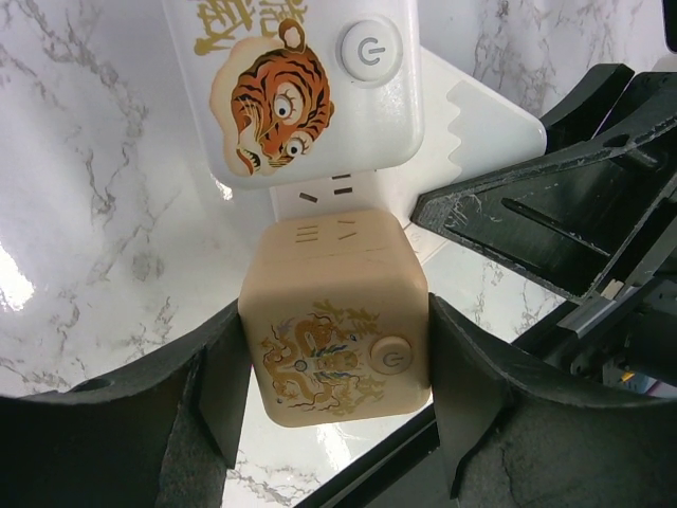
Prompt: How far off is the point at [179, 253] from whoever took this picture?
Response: 0.182 m

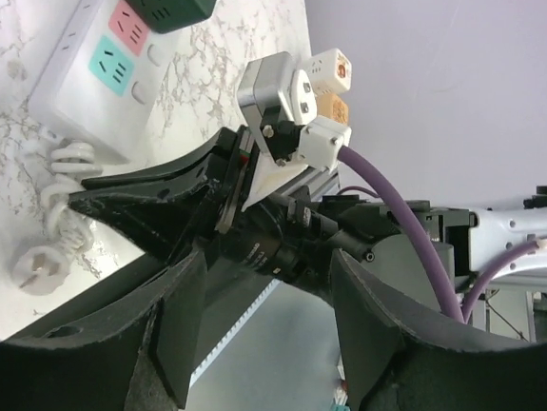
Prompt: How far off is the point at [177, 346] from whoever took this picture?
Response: 0.103 m

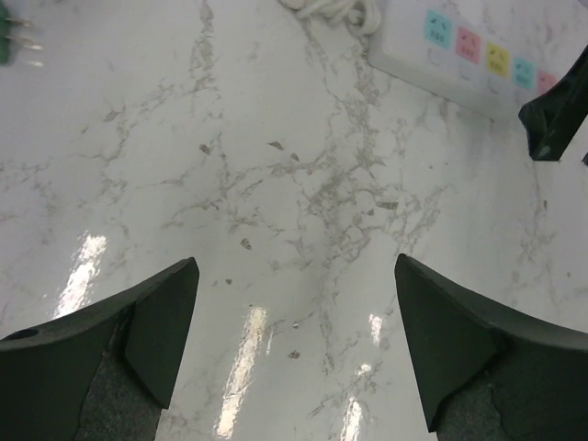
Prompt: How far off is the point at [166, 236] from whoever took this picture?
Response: 0.279 m

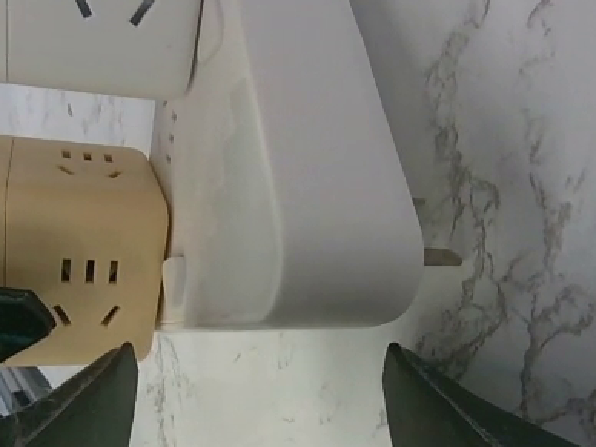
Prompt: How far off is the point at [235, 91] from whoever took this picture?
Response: 0.127 m

